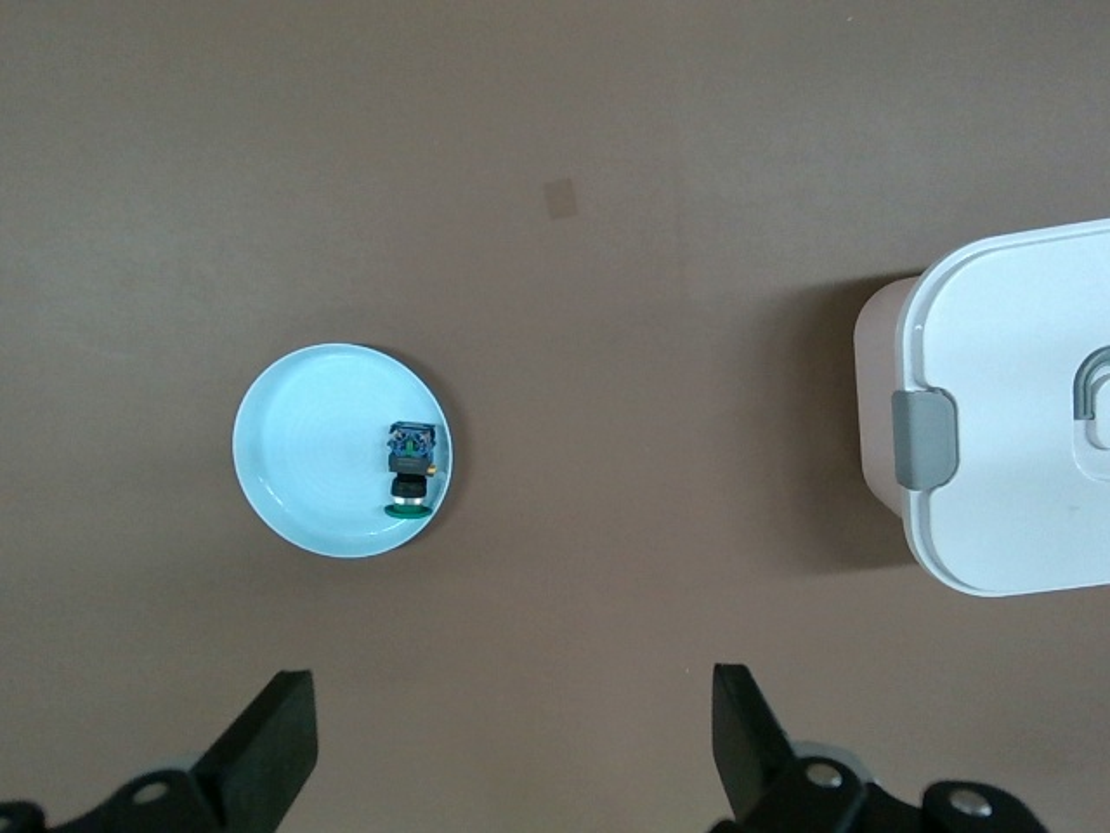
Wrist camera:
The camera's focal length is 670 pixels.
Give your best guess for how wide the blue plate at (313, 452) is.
0.186 m
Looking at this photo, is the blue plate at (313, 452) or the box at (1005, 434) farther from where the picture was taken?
the blue plate
